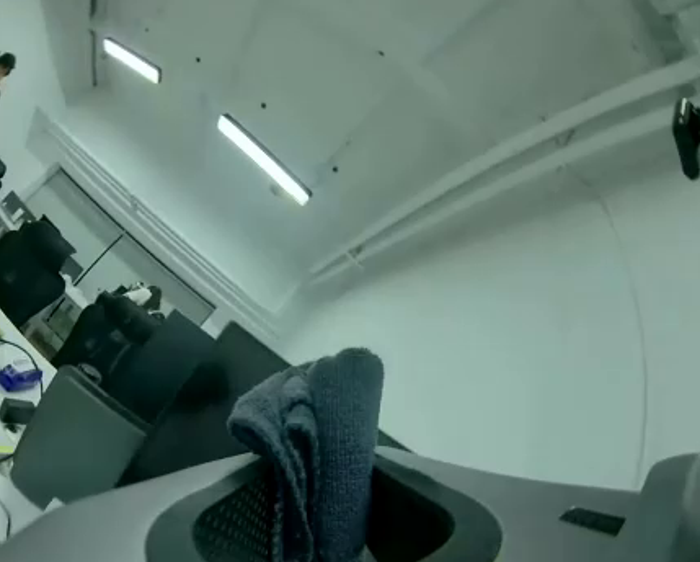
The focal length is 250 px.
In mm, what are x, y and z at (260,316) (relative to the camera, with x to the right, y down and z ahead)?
(-1174, 440, 3063)

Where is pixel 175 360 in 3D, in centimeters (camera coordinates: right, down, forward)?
(-37.5, 16.0, 43.1)

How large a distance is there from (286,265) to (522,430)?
11.236 feet

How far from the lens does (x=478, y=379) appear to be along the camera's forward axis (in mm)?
959

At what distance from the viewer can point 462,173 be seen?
5.044 ft

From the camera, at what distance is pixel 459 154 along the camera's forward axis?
199.8 cm

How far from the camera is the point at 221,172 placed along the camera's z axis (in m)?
3.076

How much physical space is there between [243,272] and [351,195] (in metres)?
1.712

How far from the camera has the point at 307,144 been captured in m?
2.564

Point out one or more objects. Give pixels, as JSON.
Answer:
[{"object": "folded dark grey-blue knit cloth", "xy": [325, 454]}]

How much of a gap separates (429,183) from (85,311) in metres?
2.780

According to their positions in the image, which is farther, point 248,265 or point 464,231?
point 248,265

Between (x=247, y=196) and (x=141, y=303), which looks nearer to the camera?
(x=141, y=303)

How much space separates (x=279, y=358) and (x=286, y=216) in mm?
3260

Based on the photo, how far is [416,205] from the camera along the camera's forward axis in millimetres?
1879

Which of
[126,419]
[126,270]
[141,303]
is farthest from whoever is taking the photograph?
[126,270]

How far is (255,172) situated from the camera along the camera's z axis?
2.972 metres

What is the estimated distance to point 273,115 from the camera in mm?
2430
